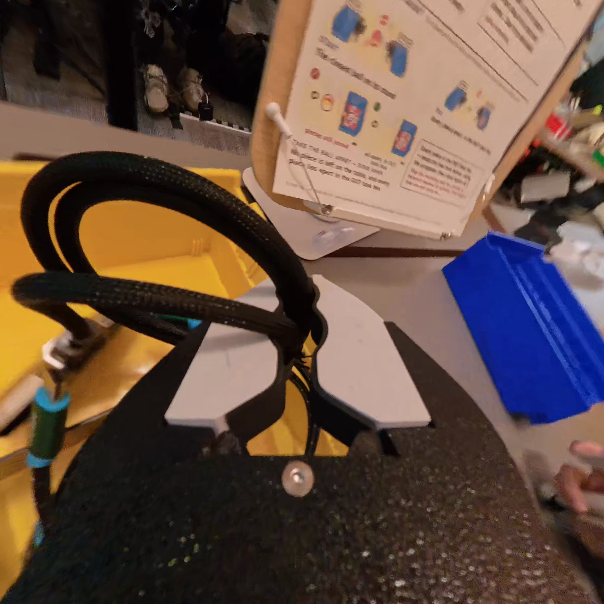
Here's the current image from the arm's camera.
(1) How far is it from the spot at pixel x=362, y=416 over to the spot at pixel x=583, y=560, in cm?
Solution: 55.0cm
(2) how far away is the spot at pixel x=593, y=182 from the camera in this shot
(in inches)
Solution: 137.9in
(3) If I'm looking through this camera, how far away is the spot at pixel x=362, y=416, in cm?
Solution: 6.5cm
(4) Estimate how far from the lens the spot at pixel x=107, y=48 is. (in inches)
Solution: 15.8in
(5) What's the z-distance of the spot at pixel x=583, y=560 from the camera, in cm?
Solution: 35.1cm
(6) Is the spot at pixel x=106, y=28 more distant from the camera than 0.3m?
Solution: yes
